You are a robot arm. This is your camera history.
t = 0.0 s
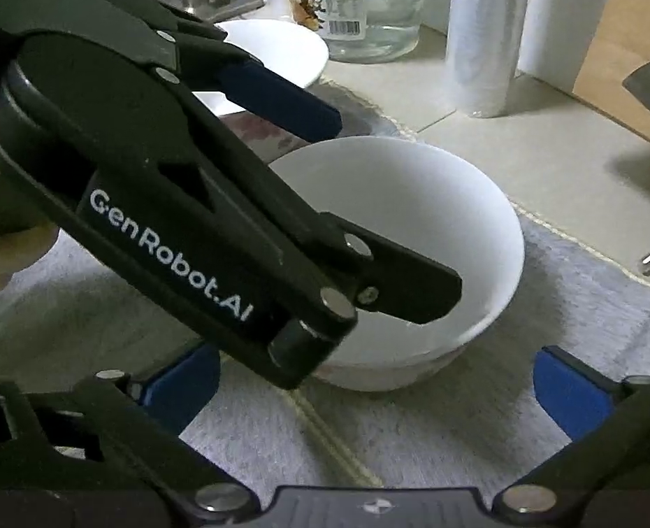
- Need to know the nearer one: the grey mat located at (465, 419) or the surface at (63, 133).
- The surface at (63, 133)
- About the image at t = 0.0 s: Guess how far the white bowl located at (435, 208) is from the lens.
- 20.7 centimeters
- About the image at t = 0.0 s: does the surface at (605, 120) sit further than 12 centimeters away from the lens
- Yes
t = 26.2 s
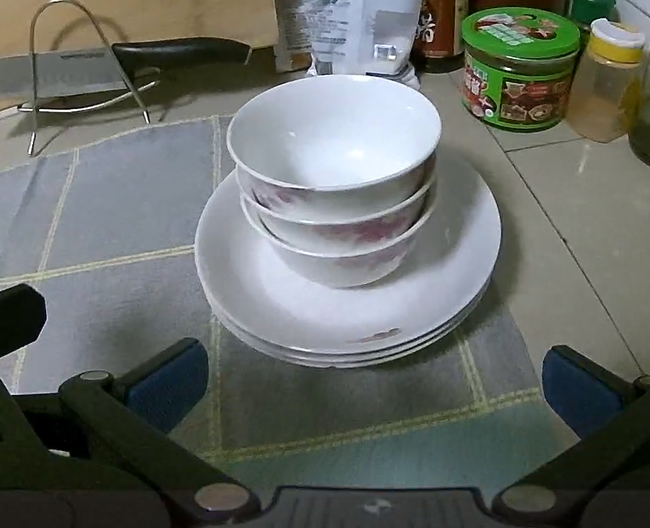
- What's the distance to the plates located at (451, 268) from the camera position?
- 29.1 centimeters
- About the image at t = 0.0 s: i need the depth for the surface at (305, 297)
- 9.4 centimeters
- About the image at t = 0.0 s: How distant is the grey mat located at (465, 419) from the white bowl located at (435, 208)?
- 8.5 centimeters
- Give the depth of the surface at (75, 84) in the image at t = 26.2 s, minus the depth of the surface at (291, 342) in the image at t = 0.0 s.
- 33.6 centimeters
